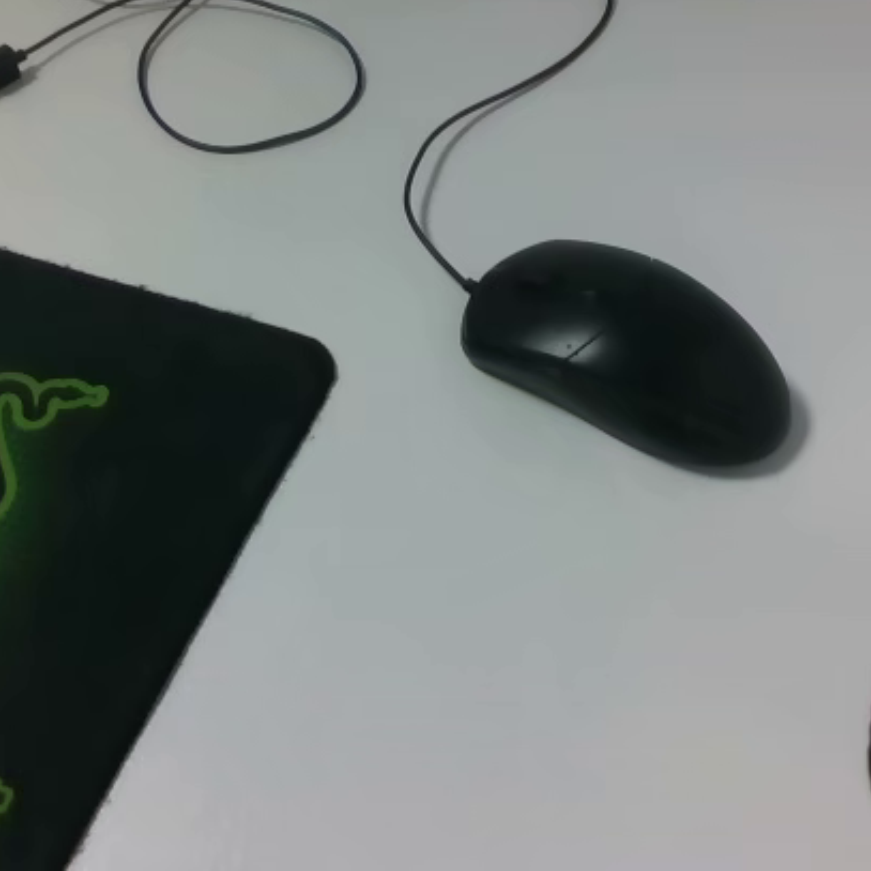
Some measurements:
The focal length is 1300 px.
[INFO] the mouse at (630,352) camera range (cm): 41.4
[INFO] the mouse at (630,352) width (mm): 59
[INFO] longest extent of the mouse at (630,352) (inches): 4.4
